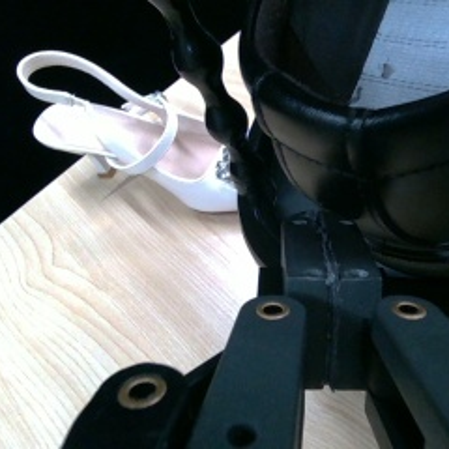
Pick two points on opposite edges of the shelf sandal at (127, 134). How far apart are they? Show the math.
Real size ≈ 6.6 cm
Edge pixels: (111, 171), (145, 98)
Apparent size = √((145 - 111)² + (171 - 98)²) = 81 px
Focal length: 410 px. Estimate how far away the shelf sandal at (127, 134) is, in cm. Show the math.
Depth = focal length × real size / apparent size = 410 × 6.6 / 81 = 33.4 cm
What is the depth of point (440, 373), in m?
0.058
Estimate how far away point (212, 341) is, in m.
0.265
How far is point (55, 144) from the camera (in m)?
0.323
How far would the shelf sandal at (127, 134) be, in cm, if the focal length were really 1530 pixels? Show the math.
Depth = focal length × real size / apparent size = 1530 × 6.6 / 81 = 124.7 cm
